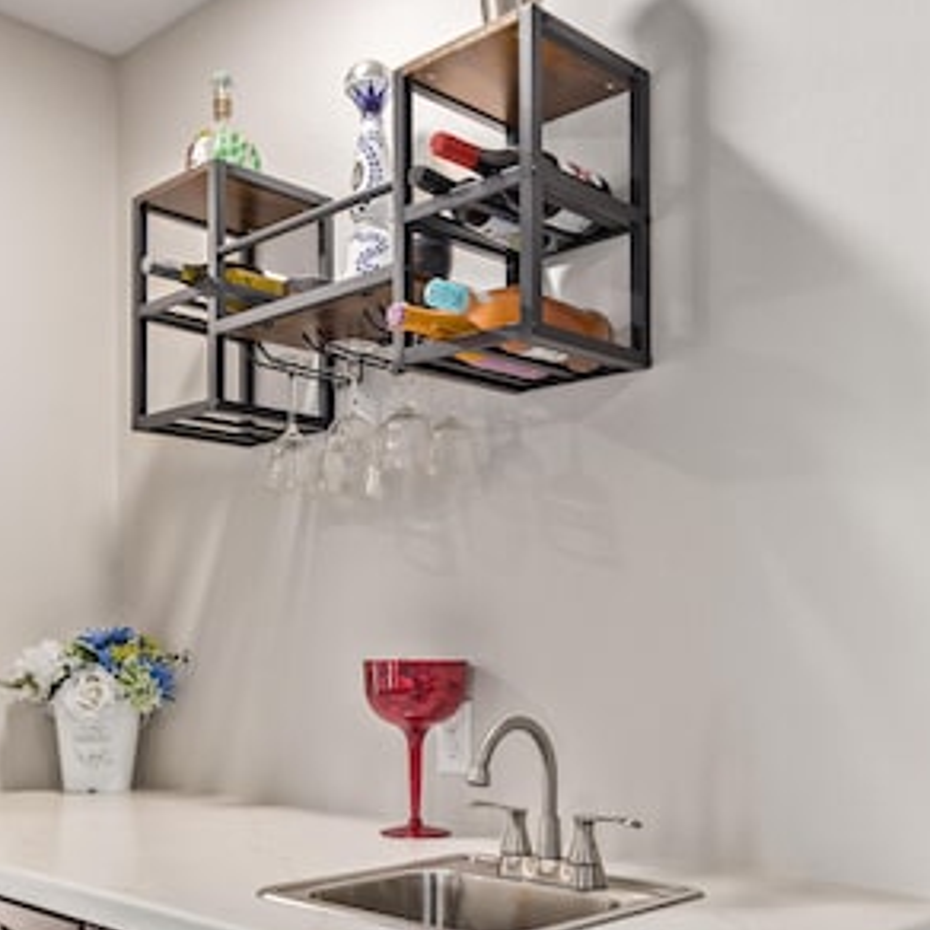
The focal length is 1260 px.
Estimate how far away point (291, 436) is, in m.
2.027
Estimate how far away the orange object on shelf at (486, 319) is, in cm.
157.4
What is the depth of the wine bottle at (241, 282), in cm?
196.2
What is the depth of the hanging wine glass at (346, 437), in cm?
194.8
